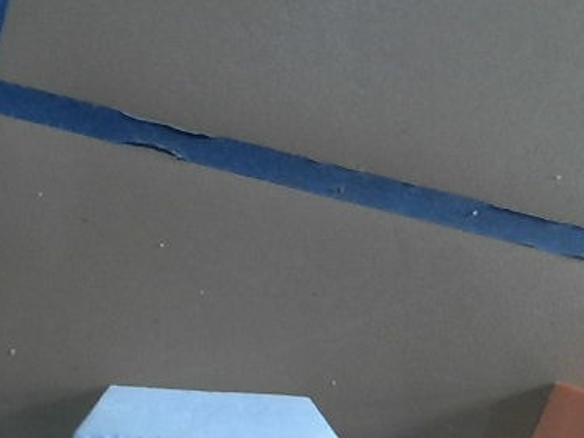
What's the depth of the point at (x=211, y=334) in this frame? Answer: 0.211 m
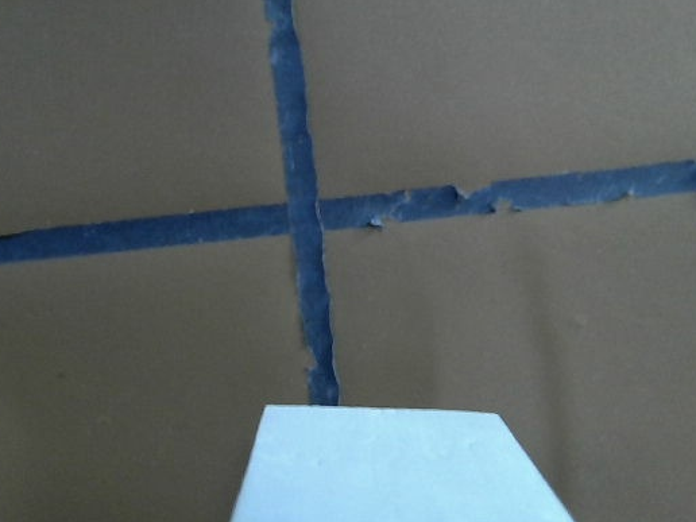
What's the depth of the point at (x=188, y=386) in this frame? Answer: 0.194 m
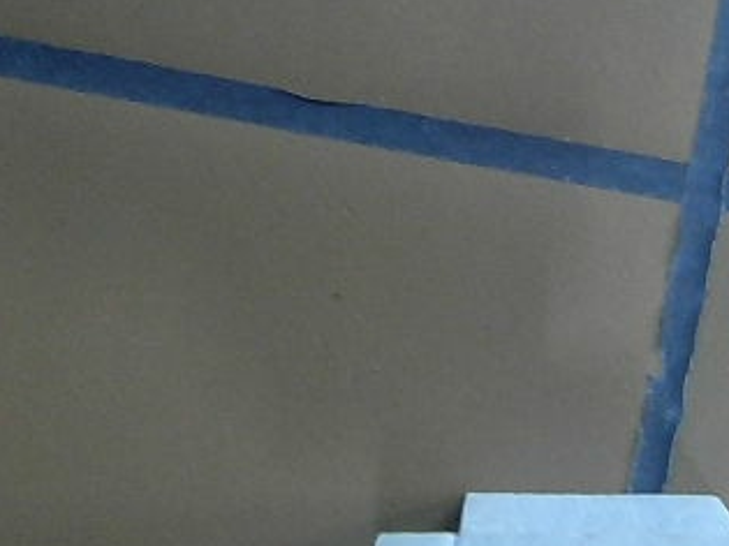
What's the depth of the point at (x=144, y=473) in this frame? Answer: 0.265 m
